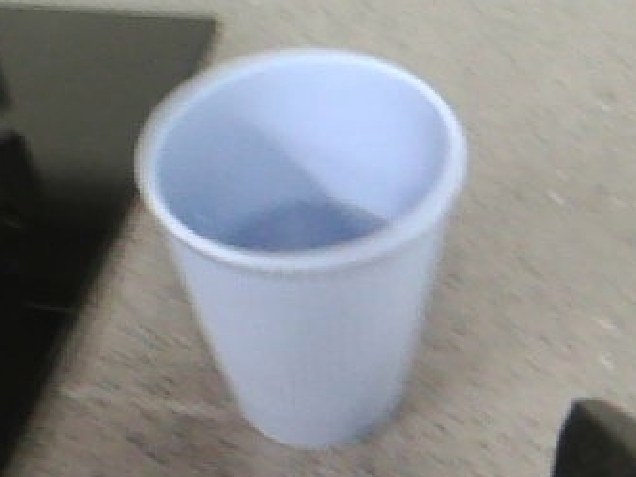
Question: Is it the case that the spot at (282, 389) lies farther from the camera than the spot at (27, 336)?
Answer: Nope

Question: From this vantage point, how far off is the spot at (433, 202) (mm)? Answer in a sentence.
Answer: The spot at (433, 202) has a depth from the camera of 230 millimetres.

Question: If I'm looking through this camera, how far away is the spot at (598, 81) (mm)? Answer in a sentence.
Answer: The z-distance from the camera to the spot at (598, 81) is 426 millimetres.

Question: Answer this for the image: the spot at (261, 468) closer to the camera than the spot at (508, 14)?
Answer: Yep

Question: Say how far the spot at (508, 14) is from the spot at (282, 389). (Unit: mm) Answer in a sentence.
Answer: distance from the spot at (508, 14) to the spot at (282, 389) is roughly 263 millimetres

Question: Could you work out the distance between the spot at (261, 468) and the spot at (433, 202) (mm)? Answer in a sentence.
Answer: The vector from the spot at (261, 468) to the spot at (433, 202) has a length of 118 millimetres.

